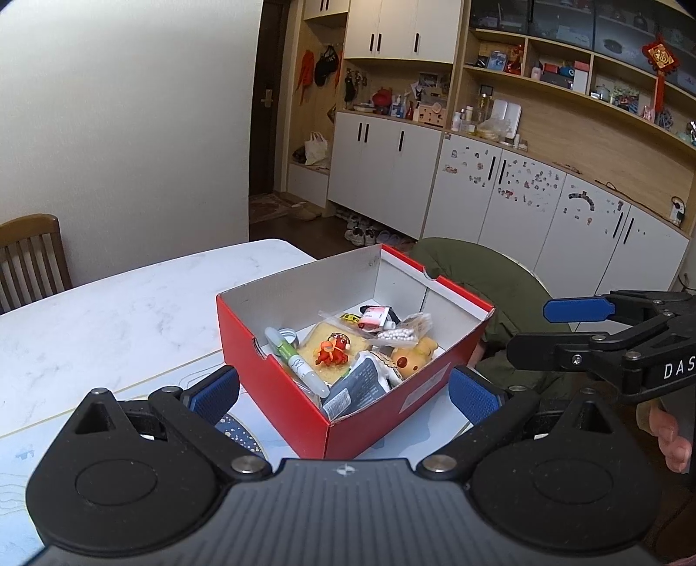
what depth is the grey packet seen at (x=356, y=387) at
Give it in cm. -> Approximately 31.3 cm.
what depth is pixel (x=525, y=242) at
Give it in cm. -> Approximately 167.4 cm.
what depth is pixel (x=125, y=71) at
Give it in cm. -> Approximately 74.8 cm.
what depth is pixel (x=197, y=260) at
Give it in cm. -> Approximately 61.4 cm.
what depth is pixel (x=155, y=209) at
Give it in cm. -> Approximately 112.0 cm.
